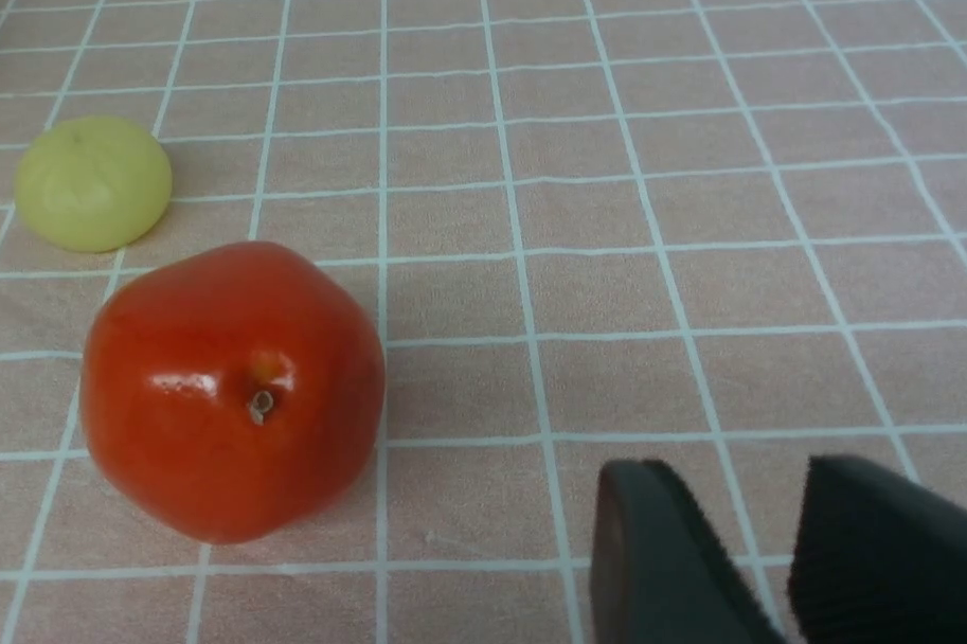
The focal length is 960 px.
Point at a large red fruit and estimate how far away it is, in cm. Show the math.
Position in the image: (234, 354)
Opposite edges: (88, 445), (379, 342)
Size in the image = √((379 - 88)² + (445 - 342)²) = 309 px
Actual size ≈ 7.7 cm
Depth = focal length · actual size / size in the image = 960 · 7.7 / 309 = 23.9 cm
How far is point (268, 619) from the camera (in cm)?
25.2
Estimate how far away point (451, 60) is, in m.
0.432
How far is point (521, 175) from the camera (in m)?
0.371
